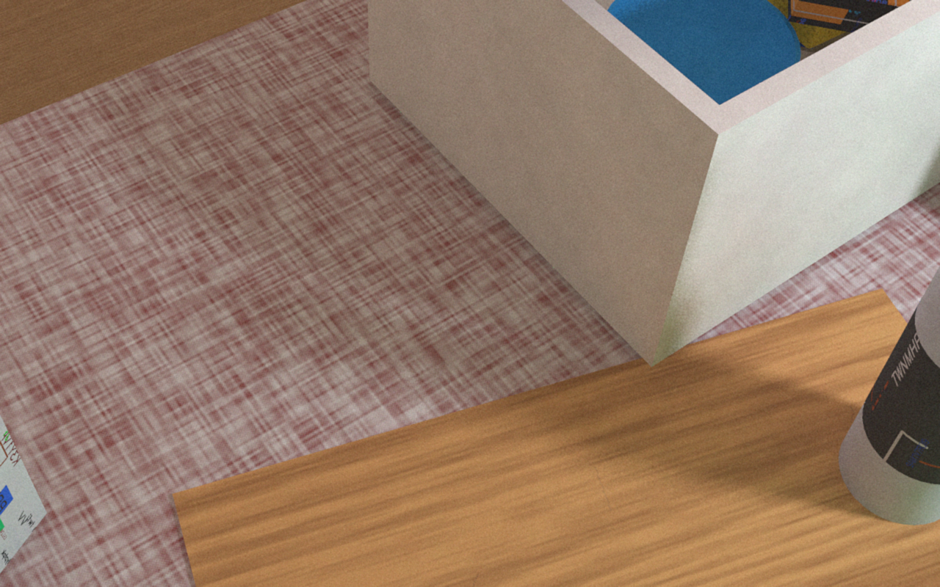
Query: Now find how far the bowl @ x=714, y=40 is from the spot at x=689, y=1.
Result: Looks like 3.1cm.
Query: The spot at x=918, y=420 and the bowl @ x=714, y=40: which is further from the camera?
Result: I'd go with the bowl @ x=714, y=40.
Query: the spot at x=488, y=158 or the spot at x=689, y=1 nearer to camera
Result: Should be the spot at x=488, y=158.
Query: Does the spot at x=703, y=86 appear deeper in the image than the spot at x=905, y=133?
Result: yes
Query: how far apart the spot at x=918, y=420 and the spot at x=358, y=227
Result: Roughly 31.4cm.
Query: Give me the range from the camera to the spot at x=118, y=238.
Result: Close to 68.4cm.
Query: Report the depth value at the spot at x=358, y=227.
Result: 69.7cm or so.
